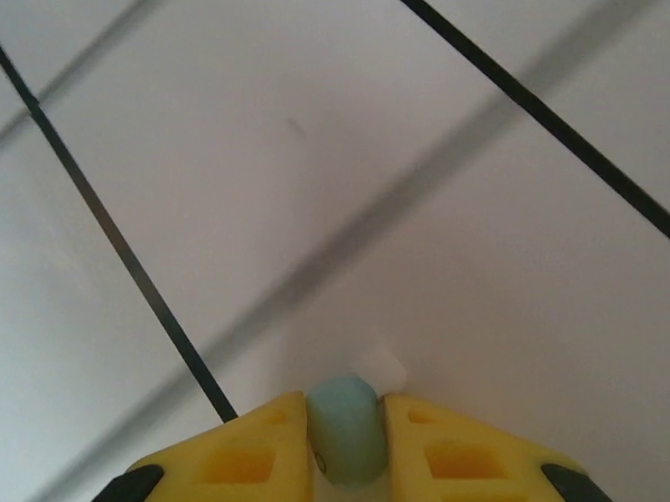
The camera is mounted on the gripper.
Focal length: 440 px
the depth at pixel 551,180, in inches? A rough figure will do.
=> 4in
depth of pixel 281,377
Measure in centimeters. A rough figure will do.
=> 10cm
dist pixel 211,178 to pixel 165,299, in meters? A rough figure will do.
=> 0.03m
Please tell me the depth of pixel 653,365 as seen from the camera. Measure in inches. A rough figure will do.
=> 3in
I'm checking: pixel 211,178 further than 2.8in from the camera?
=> yes
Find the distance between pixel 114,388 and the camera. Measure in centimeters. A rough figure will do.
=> 11cm
